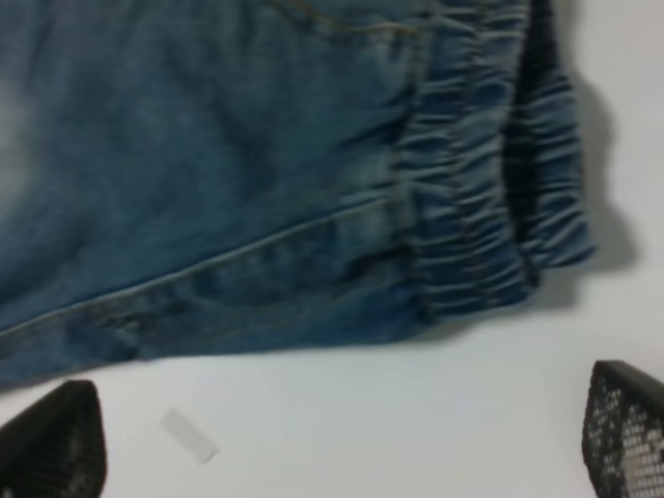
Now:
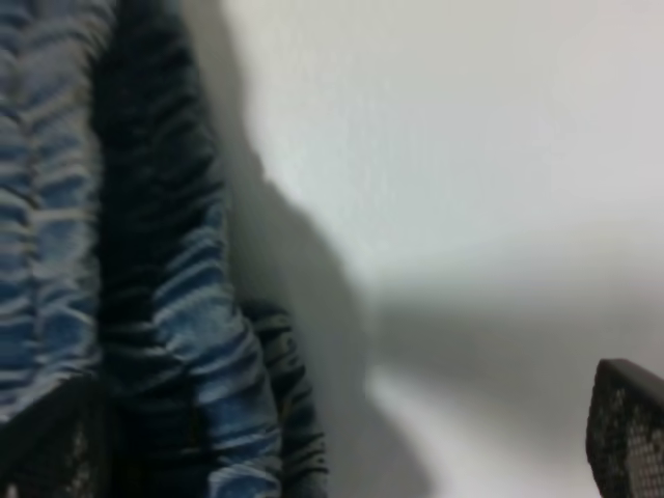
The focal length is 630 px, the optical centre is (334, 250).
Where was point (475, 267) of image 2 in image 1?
out of view
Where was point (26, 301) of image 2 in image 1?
[461, 78]
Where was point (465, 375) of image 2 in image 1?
out of view
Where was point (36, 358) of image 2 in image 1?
[464, 107]
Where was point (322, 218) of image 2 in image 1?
[599, 94]
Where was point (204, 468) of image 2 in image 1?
[534, 196]
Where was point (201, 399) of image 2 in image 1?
[539, 159]
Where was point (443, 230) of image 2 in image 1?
out of view
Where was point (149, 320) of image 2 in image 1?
[524, 106]
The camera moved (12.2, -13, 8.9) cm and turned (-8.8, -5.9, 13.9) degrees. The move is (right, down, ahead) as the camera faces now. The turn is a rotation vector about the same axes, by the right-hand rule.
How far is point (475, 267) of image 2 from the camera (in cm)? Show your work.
In image 1: out of view, so can't triangulate
Depth by eye ≈ 15.2 cm
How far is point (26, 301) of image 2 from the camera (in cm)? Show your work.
In image 1: (461, 78)
Lens distortion: small
Without the rotation = (461, 78) rotated by (8.8, 5.9, -13.9) degrees = (478, -73)
Disparity in x = 478 - 26 = 452 px
Pixels from centre = 478 - 334 = 144 px
Depth = (focal length * move right - pixels from centre * move ahead) / disparity = (630 * 12.2 - 144 * 8.9) / 452 = (7686 - 1281.6) / 452 = 6404.4 / 452 = 14.2 cm
